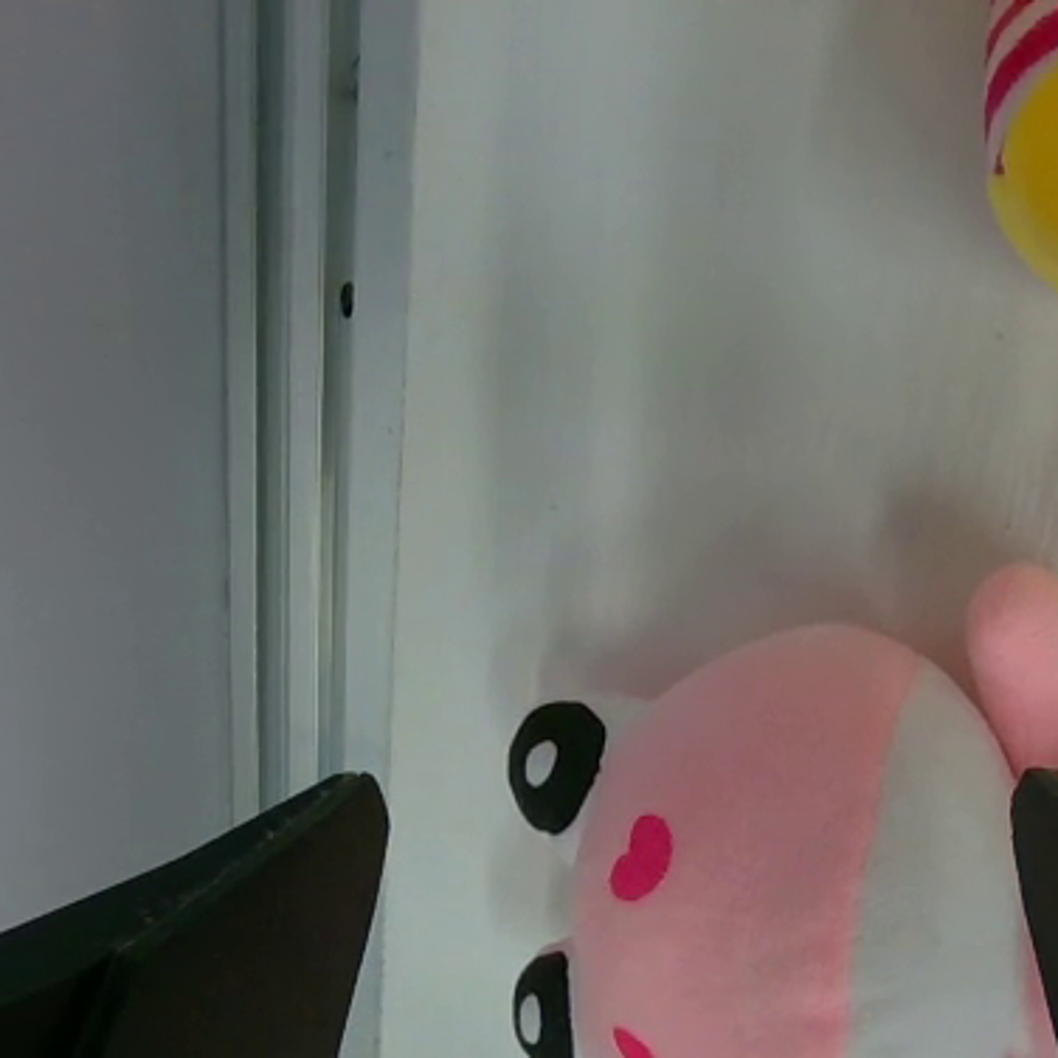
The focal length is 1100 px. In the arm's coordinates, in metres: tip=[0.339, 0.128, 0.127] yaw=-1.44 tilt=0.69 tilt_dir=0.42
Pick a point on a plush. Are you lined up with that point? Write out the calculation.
Plush: at (794, 983)
Going straight down, the gripper lands at: (767, 701)
Offset right in the picture ~ 0.010 m
Offset up in the picture ~ -0.043 m
Picture right, in the arm's axes = (cos(yaw), sin(yaw)) = (cos(-1.44), sin(-1.44)) = (0.130, -0.991)
Picture up, in the arm's axes = (-sin(yaw), cos(yaw)) = (0.991, 0.130)
Move = offset right * picture right + offset up * picture up = 0.010 * (0.130, -0.991) + (-0.043) * (0.991, 0.130) = (-0.041, -0.015) m
New position = tip + move = (0.339, 0.128) + (-0.041, -0.015) = (0.298, 0.113) m
Distance to move = sqrt((-0.041)**2 + (-0.015)**2) = 0.044 m
Lined up (within 0.02 m)? 0.044 >= 0.02, so no
